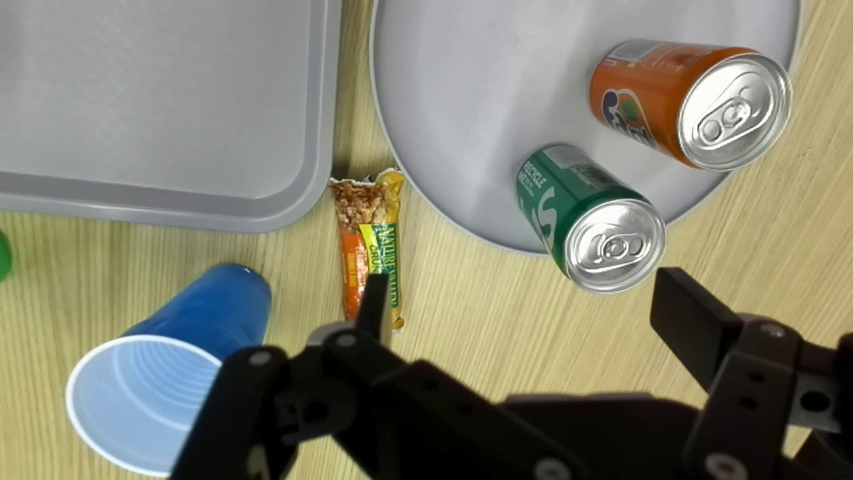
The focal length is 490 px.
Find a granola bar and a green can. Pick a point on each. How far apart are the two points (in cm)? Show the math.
Granola bar: at (368, 234), depth ≈ 32.2 cm
Green can: at (586, 213), depth ≈ 23.9 cm
Offset across the image ≈ 11.8 cm
Depth offset = 32.2 - 23.9 = 8.3 cm
Straight-line distance = sqrt(offset across the image^2 + depth offset^2) = sqrt(11.8^2 + 8.3^2) = 14.4 cm
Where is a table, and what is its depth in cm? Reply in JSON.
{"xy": [467, 319], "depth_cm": 38.8}
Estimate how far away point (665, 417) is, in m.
0.088
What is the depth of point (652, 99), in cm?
24.0
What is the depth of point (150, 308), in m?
0.364
